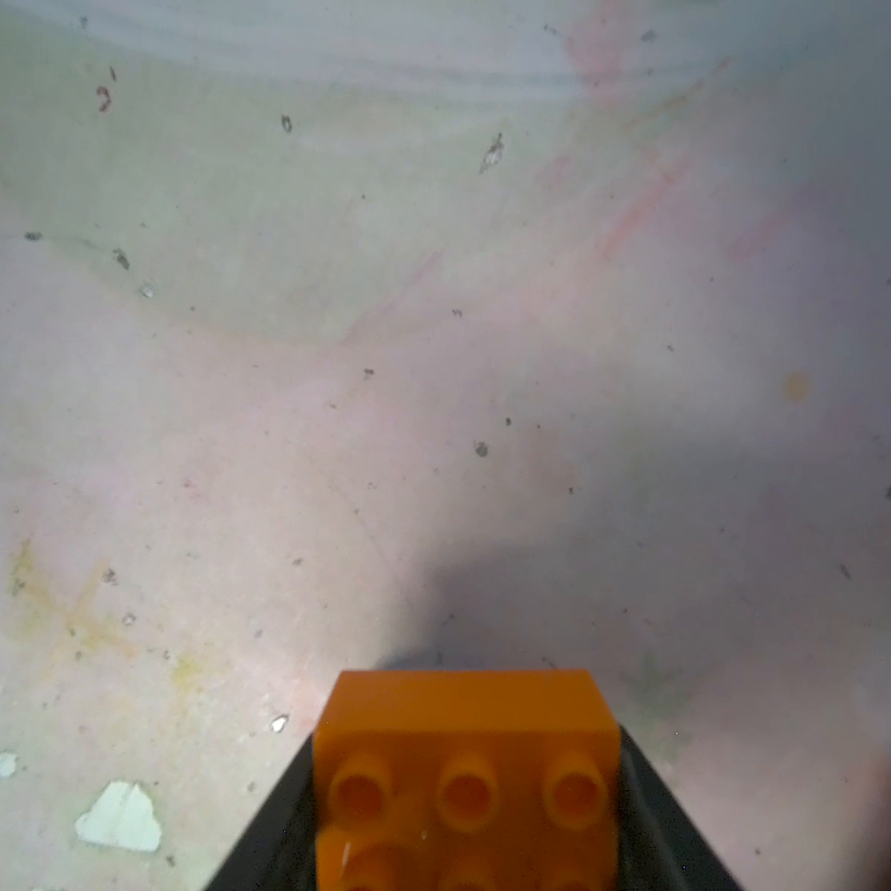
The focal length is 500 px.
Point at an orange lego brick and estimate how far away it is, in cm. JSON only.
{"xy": [463, 765], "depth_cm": 6.5}
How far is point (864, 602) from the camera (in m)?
0.12
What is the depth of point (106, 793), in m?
0.12
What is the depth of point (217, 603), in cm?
12.1
